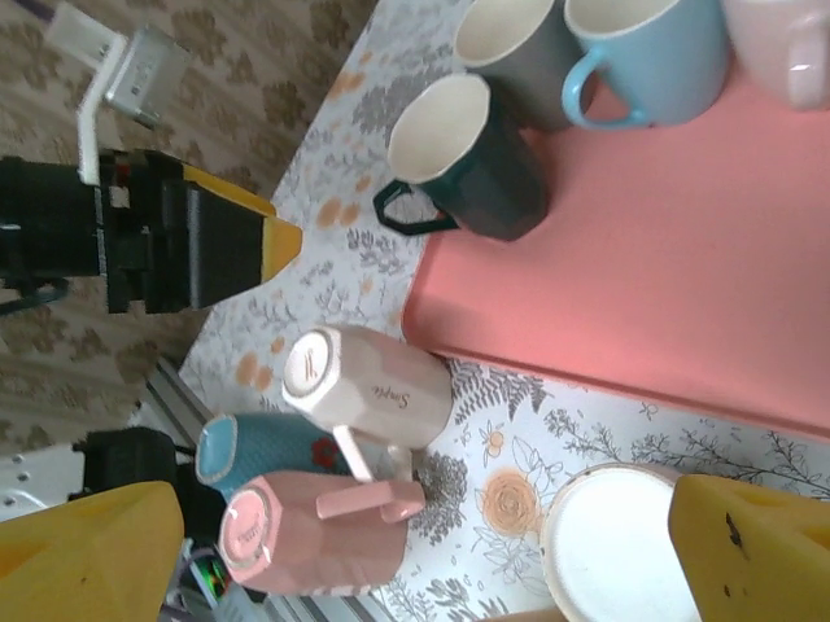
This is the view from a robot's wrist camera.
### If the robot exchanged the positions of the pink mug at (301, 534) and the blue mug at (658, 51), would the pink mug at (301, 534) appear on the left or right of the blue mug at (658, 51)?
Right

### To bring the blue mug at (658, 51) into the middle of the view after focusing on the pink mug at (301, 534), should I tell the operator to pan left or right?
Right

